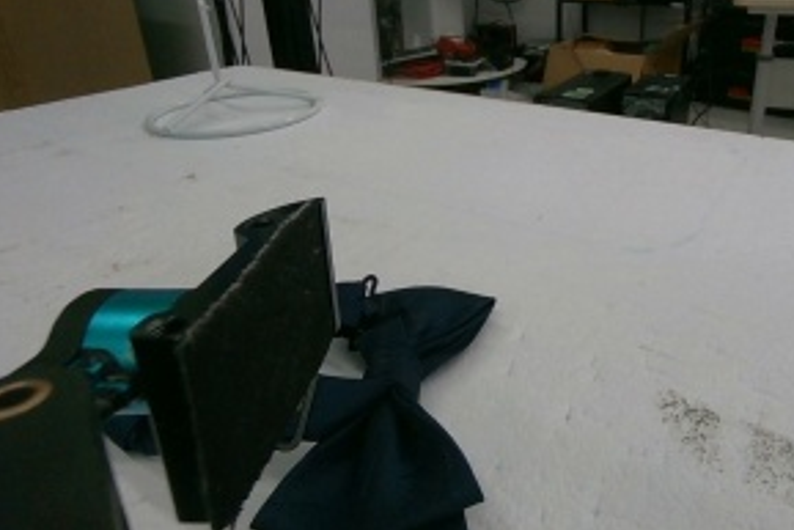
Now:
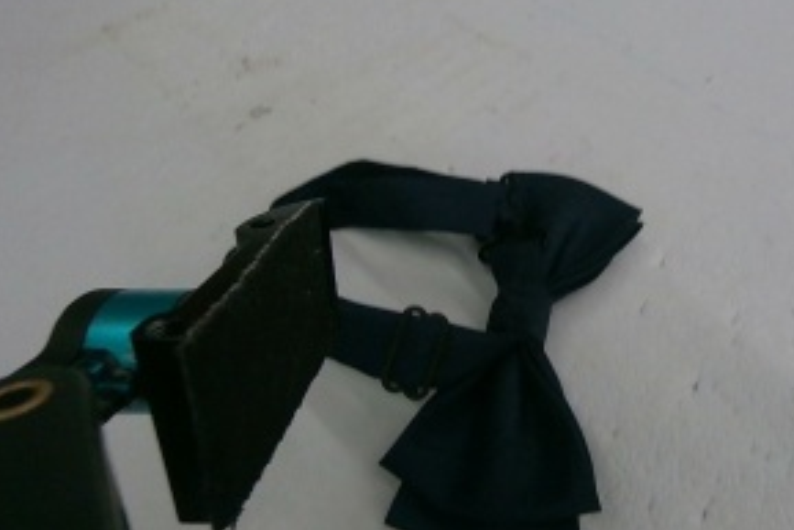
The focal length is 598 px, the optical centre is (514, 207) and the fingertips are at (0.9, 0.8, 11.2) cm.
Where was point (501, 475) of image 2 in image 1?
[380, 497]
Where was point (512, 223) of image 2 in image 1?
[377, 314]
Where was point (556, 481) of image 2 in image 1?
[434, 491]
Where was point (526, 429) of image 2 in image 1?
[403, 459]
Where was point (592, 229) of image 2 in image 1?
[452, 314]
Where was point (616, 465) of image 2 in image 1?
[504, 492]
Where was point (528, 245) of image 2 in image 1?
[391, 323]
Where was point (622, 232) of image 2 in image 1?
[480, 314]
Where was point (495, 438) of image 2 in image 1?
[373, 468]
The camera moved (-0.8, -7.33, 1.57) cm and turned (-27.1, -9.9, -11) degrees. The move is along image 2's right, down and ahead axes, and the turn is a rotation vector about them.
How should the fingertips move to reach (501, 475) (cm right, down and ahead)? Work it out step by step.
In image 1: (380, 497)
Lens distortion: small
Without the rotation = (380, 497) rotated by (27.1, 9.9, 11) degrees = (473, 175)
Shift in y = 175 - 475 = -300 px
Pixels from centre = 175 - 207 = -32 px
Depth = (focal length · move down - pixels from centre · move ahead) / shift = (598 · (-7.33) - (-32) · 1.57) / (-300) = (-4383.34 - (-50.24)) / (-300) = -4333.1 / (-300) = 14.4 cm
Right of the camera = (x - centre x) · depth / focal length = (501 - 514) · 14.4 / 598 = -0.3 cm
Down from the camera = (y - centre y) · depth / focal length = (475 - 207) · 14.4 / 598 = 6.5 cm
Offset = (right, down, depth) - fingertips = (-0.3, 6.5, 14.4) - (0.9, 0.8, 11.2) = (-1.2, 5.7, 3.2) cm
Between the fingers? no
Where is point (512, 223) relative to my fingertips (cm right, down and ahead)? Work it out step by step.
In image 1: (377, 314)
Lens distortion: small
Without the rotation = (377, 314) rotated by (27.1, 9.9, 11) degrees = (491, 8)
Shift in y = 8 - 223 = -215 px
Pixels from centre = 8 - 207 = -199 px
Depth = (focal length · move down - pixels from centre · move ahead) / shift = (598 · (-7.33) - (-199) · 1.57) / (-215) = (-4383.34 - (-312.43)) / (-215) = -4070.91 / (-215) = 18.9 cm
Right of the camera = (x - centre x) · depth / focal length = (512 - 514) · 18.9 / 598 = -0.1 cm
Down from the camera = (y - centre y) · depth / focal length = (223 - 207) · 18.9 / 598 = 0.5 cm
Offset = (right, down, depth) - fingertips = (-0.1, 0.5, 18.9) - (0.9, 0.8, 11.2) = (-1.0, -0.3, 7.7) cm
Between the fingers? no
